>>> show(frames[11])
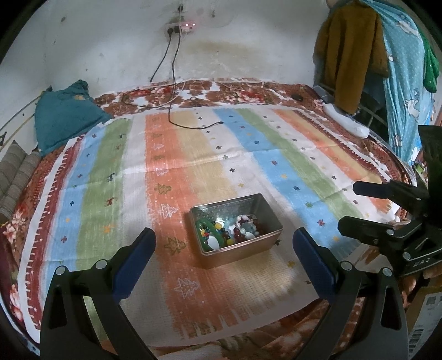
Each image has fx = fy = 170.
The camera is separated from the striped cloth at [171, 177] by 41.7 centimeters.
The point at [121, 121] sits 61.5 centimeters from the camera.
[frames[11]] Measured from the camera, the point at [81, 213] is 29.7 centimeters away.
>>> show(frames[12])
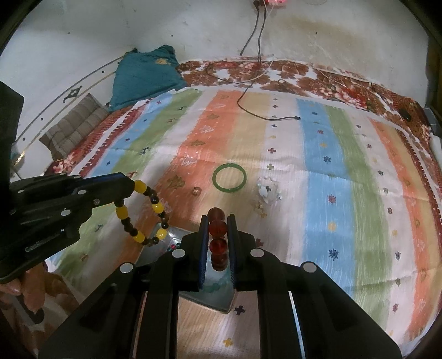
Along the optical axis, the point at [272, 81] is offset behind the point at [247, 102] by 10.8 centimeters.
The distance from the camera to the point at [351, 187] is 29.7 centimeters.
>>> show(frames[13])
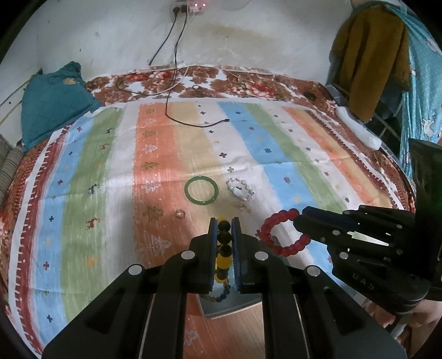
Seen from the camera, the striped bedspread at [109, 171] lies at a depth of 33.9 centimeters.
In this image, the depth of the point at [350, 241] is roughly 9.9 centimeters.
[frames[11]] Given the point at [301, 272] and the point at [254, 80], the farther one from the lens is the point at [254, 80].
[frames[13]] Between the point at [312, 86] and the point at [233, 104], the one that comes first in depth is the point at [233, 104].
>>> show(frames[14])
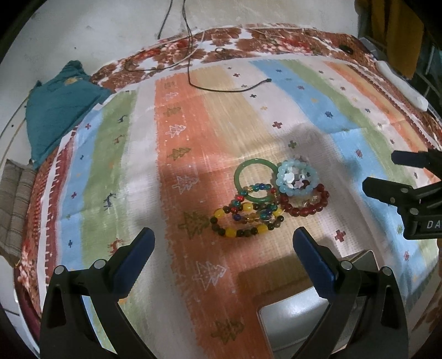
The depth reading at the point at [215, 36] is 56.2 centimeters.
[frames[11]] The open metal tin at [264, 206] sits 31.7 centimeters from the camera.
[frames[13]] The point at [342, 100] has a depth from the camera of 94.1 centimeters.
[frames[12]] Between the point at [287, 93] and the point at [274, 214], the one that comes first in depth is the point at [274, 214].
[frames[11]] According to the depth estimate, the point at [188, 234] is 30.9 centimeters from the camera.
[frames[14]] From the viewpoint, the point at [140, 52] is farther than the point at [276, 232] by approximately 35.3 centimeters.
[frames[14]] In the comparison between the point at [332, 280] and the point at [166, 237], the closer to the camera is the point at [332, 280].
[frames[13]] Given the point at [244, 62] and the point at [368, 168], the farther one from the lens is the point at [244, 62].
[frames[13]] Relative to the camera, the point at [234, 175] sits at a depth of 40.4 centimeters.
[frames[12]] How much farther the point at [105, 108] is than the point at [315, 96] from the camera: 9.2 centimeters.
